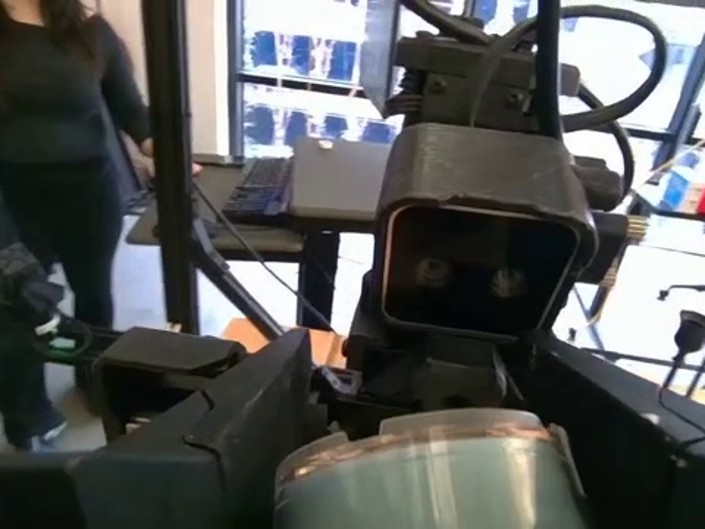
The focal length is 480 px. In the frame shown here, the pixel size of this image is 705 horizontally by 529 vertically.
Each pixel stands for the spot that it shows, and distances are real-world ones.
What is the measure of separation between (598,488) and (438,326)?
0.204ft

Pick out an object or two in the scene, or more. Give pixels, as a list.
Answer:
- person (31, 175)

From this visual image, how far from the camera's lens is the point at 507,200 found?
0.348ft

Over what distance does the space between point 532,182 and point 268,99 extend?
11.483ft

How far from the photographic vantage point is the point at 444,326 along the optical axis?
130 millimetres

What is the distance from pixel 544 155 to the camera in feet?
0.375

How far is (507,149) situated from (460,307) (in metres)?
0.042

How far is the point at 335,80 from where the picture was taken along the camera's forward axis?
3.268 metres

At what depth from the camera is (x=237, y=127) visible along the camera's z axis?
345.0 centimetres

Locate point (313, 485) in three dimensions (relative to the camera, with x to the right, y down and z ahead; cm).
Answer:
(-0.6, 3.3, 7.2)

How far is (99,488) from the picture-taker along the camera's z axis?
0.037 m

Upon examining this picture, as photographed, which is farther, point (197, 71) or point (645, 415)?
point (197, 71)

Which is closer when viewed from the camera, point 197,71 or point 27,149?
point 27,149

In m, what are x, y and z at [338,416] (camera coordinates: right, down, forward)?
(-0.004, 0.041, 0.128)

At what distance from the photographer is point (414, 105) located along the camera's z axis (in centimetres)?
16.9

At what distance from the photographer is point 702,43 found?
9.677ft

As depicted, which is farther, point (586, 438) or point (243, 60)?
point (243, 60)

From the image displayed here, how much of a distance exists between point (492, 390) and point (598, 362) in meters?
0.047
